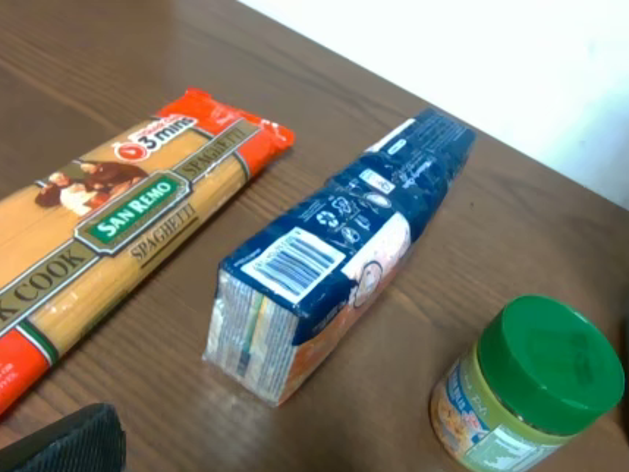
<question>Does the jar lie within pixel columns 0 to width / 2?</question>
<answer>no</answer>
<question>Suppose the jar gets bumped rightward in the photo. Does that move it toward the centre?</question>
<answer>no</answer>
